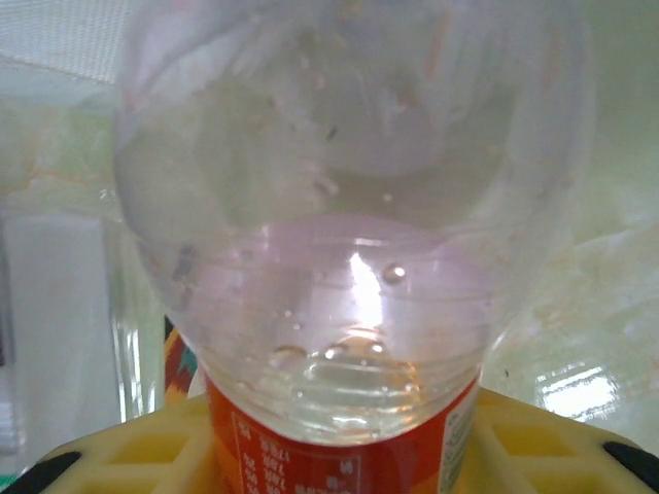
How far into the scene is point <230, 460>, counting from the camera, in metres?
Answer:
0.060 m
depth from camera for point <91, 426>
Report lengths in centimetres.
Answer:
20.5 cm
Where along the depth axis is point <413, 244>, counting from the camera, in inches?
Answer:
5.5 in
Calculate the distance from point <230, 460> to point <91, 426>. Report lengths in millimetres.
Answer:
191 mm
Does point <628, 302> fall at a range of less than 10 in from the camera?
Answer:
yes
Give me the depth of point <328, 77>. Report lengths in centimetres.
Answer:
13.5 cm
